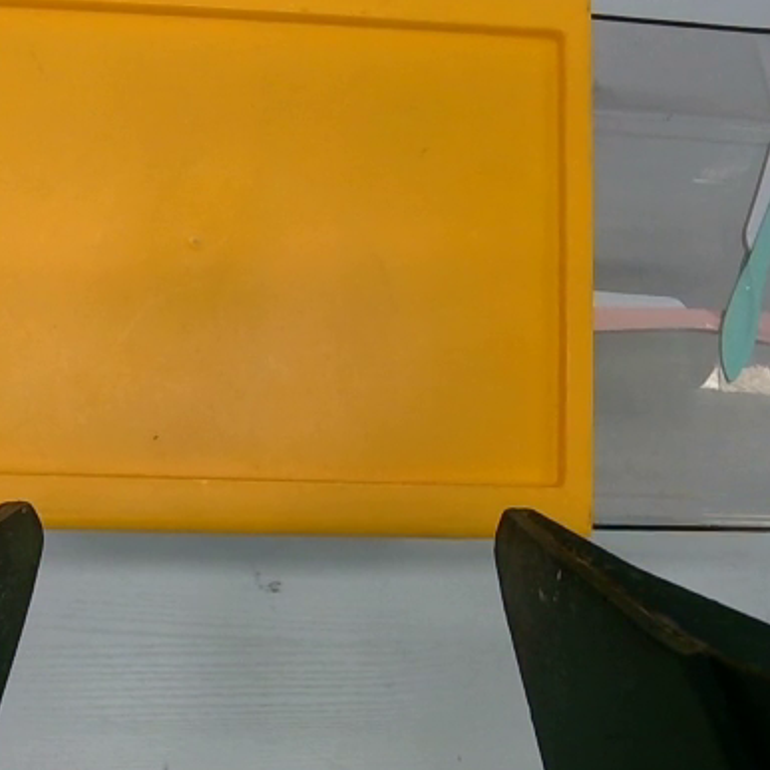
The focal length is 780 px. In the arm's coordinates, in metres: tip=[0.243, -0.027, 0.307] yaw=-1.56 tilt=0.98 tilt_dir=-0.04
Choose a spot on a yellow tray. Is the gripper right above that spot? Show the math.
Yellow tray: pixel (170, 247)
Going straight down, the gripper lands at: (260, 515)
Error right in the picture ≈ -0.026 m
Error up in the picture ≈ 0.074 m
Picture right, in the arm's axes = (cos(yaw), sin(yaw)) = (cos(-1.56), sin(-1.56)) = (0.011, -1.000)
Picture up, in the arm's axes = (-sin(yaw), cos(yaw)) = (1.000, 0.011)
Move = error right × picture right + error up × picture up = -0.026 × (0.011, -1.000) + 0.074 × (1.000, 0.011) = (0.074, 0.027) m
Target = tip + move = (0.243, -0.027) + (0.074, 0.027) = (0.317, 0.000) m
Length of the move = √(0.074² + 0.027²) = 0.079 m
Lined up (within 0.02 m)? 0.079 ≥ 0.02, so no
